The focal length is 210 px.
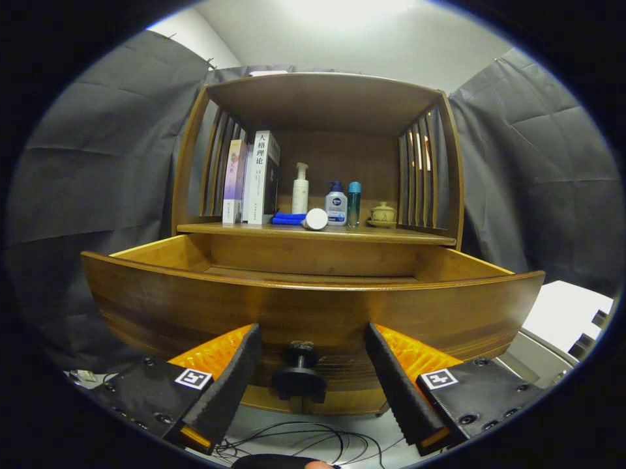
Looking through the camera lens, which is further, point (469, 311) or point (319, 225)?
point (319, 225)

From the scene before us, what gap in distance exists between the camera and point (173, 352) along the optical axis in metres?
0.137

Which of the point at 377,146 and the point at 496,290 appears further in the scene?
the point at 377,146

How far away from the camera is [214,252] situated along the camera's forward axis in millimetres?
460

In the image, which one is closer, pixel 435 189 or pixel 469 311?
pixel 469 311

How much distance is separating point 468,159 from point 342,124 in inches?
39.07

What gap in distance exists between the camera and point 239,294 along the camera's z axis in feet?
0.436

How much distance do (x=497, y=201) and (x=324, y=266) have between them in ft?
3.925

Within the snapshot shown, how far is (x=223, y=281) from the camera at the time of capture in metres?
0.132

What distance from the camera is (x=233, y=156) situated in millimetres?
459

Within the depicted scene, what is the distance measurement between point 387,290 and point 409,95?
0.522 m

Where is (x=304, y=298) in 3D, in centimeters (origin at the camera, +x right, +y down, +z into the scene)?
(-0.5, 4.7, 13.3)

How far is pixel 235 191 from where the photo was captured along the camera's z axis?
1.542ft

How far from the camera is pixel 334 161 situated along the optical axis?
0.667 m

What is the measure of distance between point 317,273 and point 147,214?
2.473ft

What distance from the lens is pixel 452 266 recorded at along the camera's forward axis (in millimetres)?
305

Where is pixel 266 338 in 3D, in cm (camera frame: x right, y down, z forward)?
(-3.4, 8.6, 13.5)
